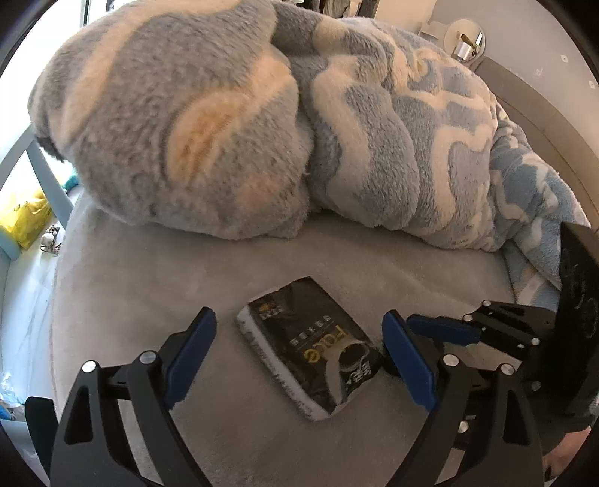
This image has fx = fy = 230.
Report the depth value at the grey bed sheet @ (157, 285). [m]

0.118 m

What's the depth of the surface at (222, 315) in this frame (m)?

0.120 m

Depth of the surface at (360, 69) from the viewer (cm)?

10.7 cm

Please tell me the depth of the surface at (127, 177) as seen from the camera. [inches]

2.5 in

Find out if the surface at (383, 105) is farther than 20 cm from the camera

No

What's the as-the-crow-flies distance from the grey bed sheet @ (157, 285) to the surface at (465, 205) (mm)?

230 mm

